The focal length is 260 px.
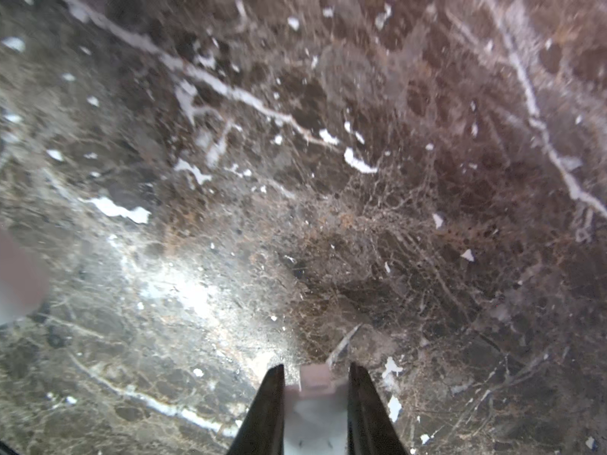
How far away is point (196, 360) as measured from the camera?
0.149m

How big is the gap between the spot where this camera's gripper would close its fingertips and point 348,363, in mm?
69

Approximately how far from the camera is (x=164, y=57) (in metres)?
0.143

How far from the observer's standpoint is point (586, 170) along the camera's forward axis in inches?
6.03

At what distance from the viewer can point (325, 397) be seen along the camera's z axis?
9.0cm

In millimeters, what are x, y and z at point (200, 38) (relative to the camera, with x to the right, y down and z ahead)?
(-56, -96, 143)

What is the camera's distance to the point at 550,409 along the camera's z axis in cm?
15.8

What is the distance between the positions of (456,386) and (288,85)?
0.653ft

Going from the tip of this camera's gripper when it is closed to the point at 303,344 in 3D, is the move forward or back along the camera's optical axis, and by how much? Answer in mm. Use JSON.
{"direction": "forward", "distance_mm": 58}

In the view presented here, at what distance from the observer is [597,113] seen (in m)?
0.152

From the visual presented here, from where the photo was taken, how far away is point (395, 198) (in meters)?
0.150

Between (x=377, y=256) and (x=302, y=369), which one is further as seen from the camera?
(x=377, y=256)

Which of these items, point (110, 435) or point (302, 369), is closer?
point (302, 369)

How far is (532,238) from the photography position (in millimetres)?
153

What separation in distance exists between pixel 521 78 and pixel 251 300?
20.2 centimetres

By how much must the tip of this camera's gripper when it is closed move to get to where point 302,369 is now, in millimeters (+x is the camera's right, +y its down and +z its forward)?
(-3, -3, 2)

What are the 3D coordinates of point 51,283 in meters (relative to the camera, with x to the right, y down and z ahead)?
(-0.139, 0.029, 0.145)

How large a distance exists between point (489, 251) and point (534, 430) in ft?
0.384

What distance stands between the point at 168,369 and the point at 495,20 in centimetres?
27.0

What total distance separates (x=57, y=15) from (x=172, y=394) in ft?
0.661

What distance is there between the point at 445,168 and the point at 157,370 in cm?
20.3

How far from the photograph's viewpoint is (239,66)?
0.475 feet

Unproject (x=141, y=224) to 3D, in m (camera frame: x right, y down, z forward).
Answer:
(-0.090, -0.001, 0.146)

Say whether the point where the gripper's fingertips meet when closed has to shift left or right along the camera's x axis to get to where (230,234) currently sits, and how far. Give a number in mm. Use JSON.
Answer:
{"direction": "left", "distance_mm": 44}
